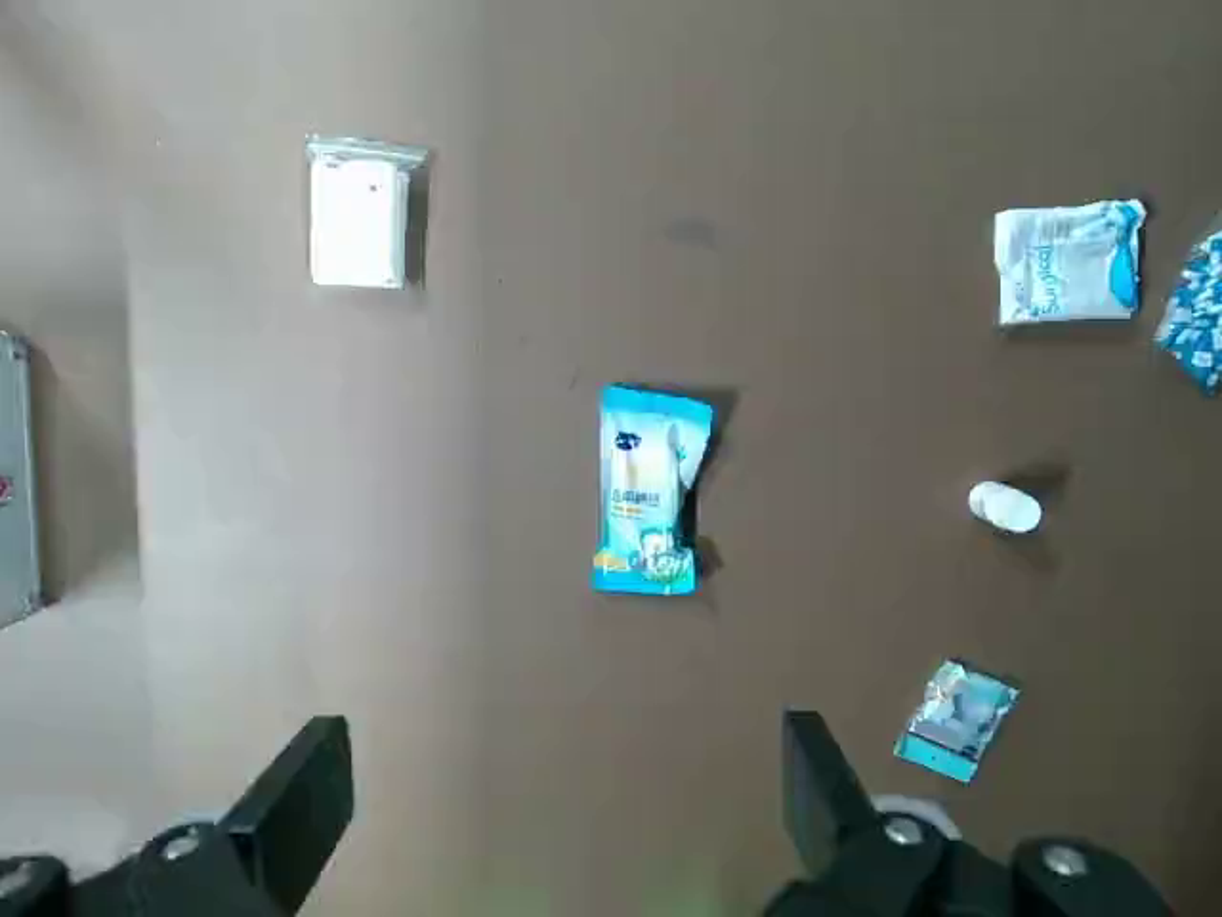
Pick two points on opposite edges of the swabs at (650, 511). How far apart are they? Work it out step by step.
Actual span ≈ 17.1 cm
Edges: (646, 593), (658, 391)
Span in the image = sqrt((658 - 646)^2 + (593 - 391)^2) = 202 px
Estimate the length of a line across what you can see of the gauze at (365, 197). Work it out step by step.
Actual span ≈ 11.7 cm
Edges: (362, 285), (368, 140)
Span in the image = sqrt((368 - 362)^2 + (285 - 140)^2) = 145 px
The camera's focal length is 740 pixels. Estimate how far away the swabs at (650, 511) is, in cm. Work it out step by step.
Depth = focal length * actual span / span in the image = 740 * 17.1 / 202 = 62.6 cm
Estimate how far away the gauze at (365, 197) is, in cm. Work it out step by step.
Depth = focal length * actual span / span in the image = 740 * 11.7 / 145 = 59.7 cm
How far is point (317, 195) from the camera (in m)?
0.583
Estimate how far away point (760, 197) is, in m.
0.593
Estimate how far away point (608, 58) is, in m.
0.580
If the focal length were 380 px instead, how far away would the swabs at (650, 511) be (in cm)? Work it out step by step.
Depth = focal length * actual span / span in the image = 380 * 17.1 / 202 = 32.2 cm
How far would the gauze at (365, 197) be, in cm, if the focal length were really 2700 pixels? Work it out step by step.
Depth = focal length * actual span / span in the image = 2700 * 11.7 / 145 = 217.9 cm
